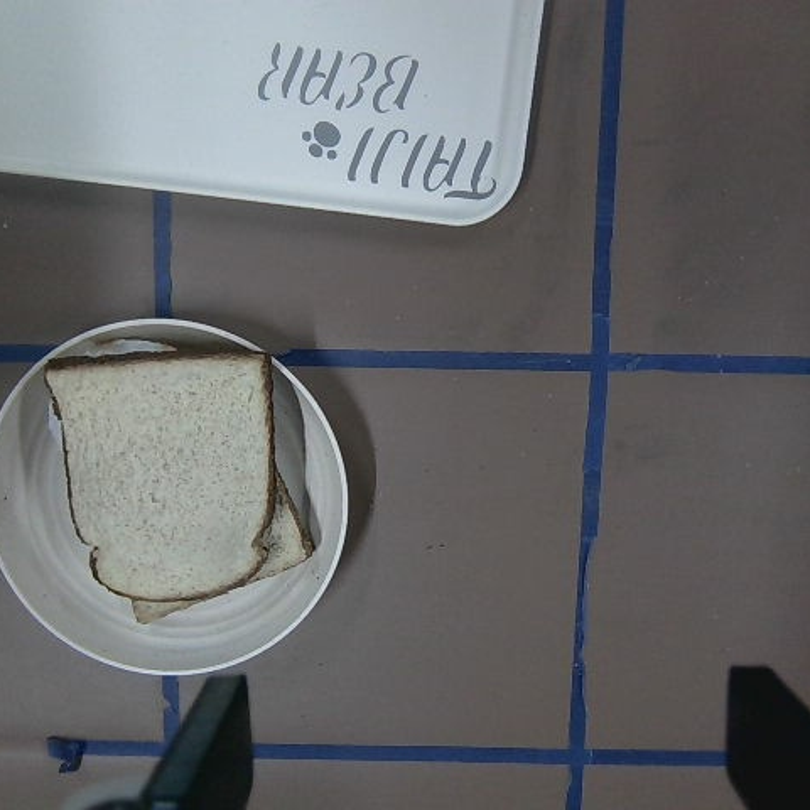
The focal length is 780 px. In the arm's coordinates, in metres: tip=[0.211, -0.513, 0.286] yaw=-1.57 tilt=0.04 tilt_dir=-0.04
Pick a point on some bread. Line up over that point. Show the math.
Bread: pixel (169, 454)
Spot straight below the gripper: (447, 471)
Gap right in the picture ≈ -0.145 m
Gap up in the picture ≈ 0.018 m
Picture right, in the arm's axes = (cos(yaw), sin(yaw)) = (cos(-1.57), sin(-1.57)) = (0.001, -1.000)
Picture up, in the arm's axes = (-sin(yaw), cos(yaw)) = (1.000, 0.001)
Move = gap right × picture right + gap up × picture up = -0.145 × (0.001, -1.000) + 0.018 × (1.000, 0.001) = (0.018, 0.145) m
New position = tip + move = (0.211, -0.513) + (0.018, 0.145) = (0.229, -0.368) m
Length of the move = √(0.018² + 0.145²) = 0.146 m
Lined up to begin with (within 0.02 m)? 0.146 ≥ 0.02, so no
